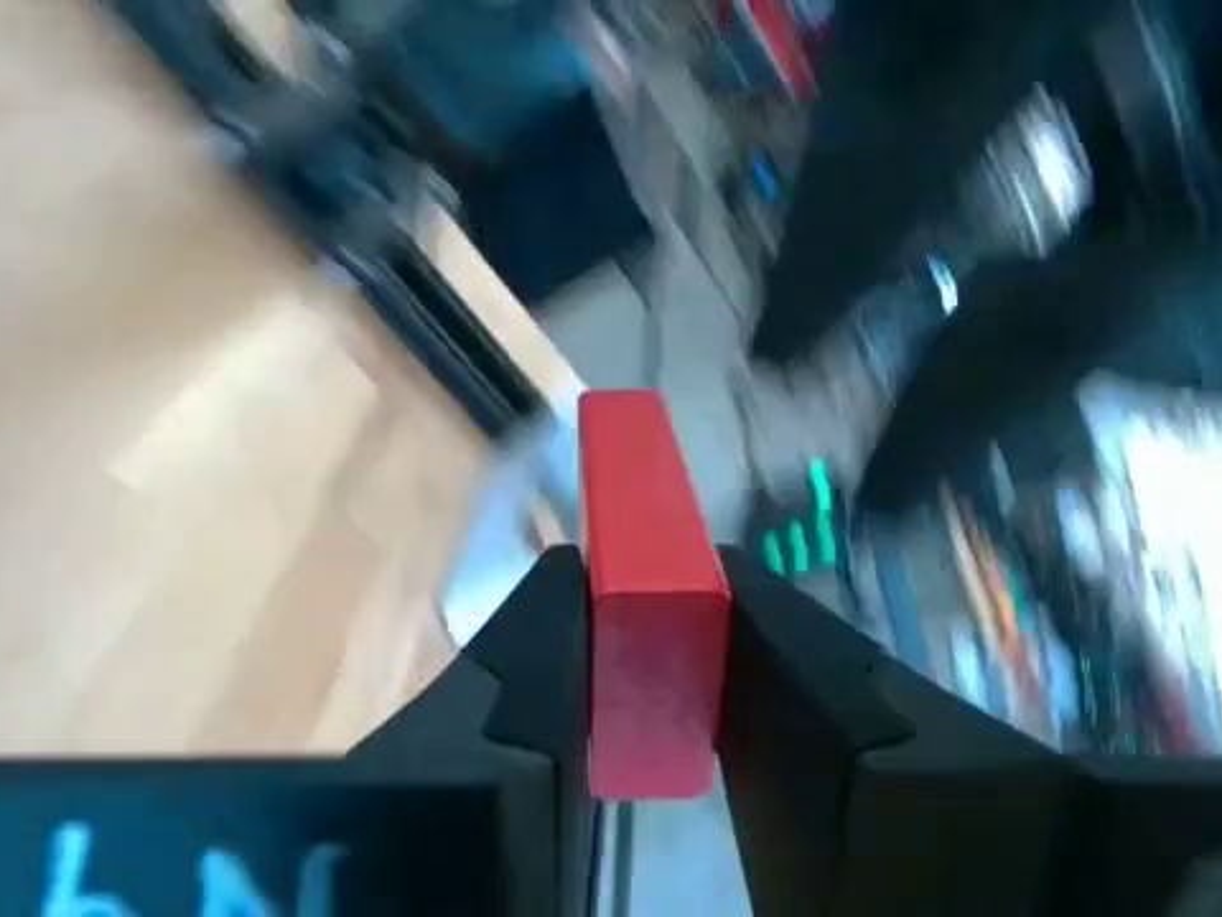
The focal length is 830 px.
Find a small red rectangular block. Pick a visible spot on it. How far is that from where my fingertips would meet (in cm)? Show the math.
Where the fingertips would meet: at (625, 595), depth ~ 10.9 cm
Small red rectangular block: at (660, 597), depth ~ 8.9 cm
Ahead = object depth - fingertip depth = 8.9 - 10.9 = -2.0 cm
Right of the fingertips ~ 0.2 cm
Down from the fingertips ~ -0.3 cm
Total distance = sqrt(ahead**2 + right**2 + down**2) = sqrt((-2.0)**2 + 0.2**2 + (-0.3)**2) = 2.0 cm
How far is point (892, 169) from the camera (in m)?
0.119
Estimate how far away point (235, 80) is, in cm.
51.9
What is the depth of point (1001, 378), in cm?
14.0
